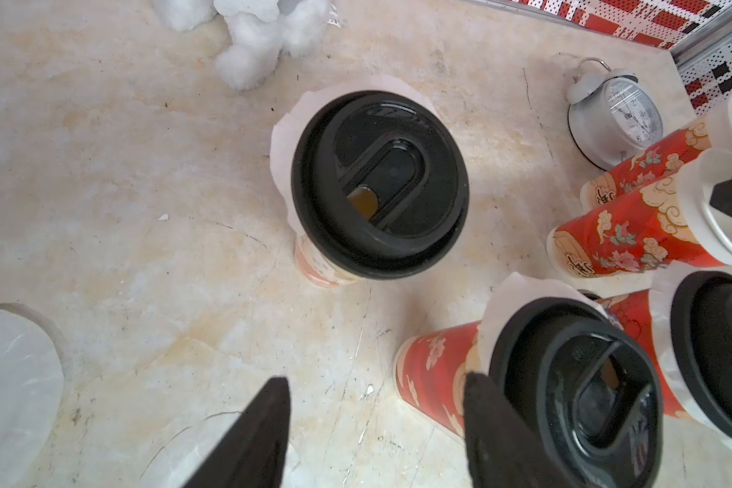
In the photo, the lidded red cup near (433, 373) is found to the right of the gripper.
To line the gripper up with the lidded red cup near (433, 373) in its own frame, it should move 3.8 centimeters right and 11.1 centimeters down.
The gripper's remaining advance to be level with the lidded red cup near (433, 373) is 9.1 centimeters.
